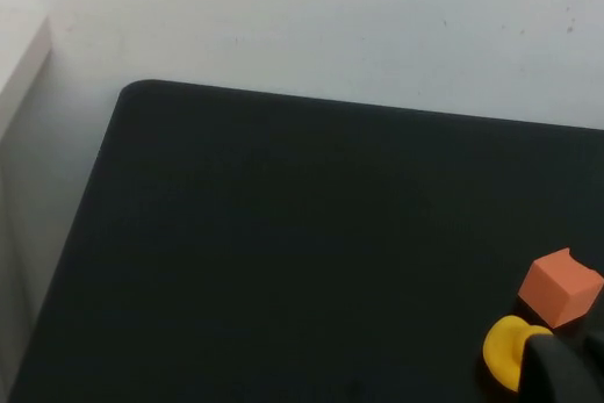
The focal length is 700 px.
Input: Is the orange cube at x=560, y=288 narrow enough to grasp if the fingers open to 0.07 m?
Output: yes
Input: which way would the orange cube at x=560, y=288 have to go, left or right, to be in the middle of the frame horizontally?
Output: left
